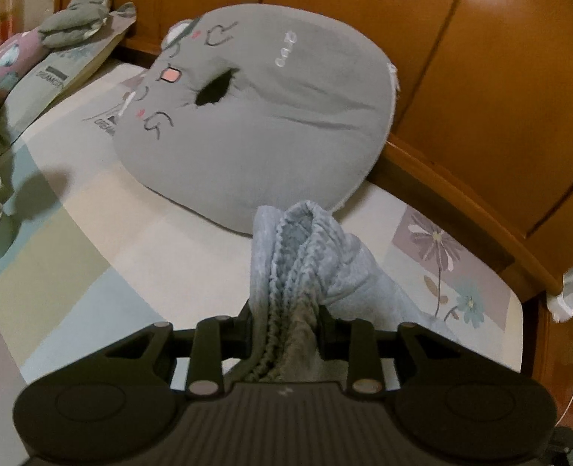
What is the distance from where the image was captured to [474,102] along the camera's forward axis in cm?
25.7

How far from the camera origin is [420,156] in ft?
1.092

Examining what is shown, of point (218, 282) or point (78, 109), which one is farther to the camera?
point (78, 109)

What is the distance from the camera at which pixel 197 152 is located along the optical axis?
0.860ft

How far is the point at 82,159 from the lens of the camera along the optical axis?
0.296 metres

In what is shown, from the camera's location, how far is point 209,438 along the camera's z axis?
43 millimetres

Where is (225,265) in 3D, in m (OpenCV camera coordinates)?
(-0.058, 0.031, 0.259)

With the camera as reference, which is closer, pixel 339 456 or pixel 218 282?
pixel 339 456

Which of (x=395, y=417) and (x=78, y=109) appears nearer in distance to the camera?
(x=395, y=417)

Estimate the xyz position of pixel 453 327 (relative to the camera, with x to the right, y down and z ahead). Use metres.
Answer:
(0.187, 0.104, 0.257)

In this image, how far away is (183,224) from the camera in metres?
0.274

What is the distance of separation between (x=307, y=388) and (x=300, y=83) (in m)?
0.279

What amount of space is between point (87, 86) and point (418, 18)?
586mm

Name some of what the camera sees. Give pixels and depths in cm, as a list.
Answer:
- grey cat-face cushion (251,137): 25.2 cm
- wooden headboard (494,100): 23.9 cm
- flower-print bedsheet (438,250): 31.8 cm

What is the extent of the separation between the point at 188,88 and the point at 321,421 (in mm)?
335

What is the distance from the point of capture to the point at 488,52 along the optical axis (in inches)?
8.24

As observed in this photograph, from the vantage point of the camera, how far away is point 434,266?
302mm

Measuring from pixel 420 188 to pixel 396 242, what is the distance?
10.8cm
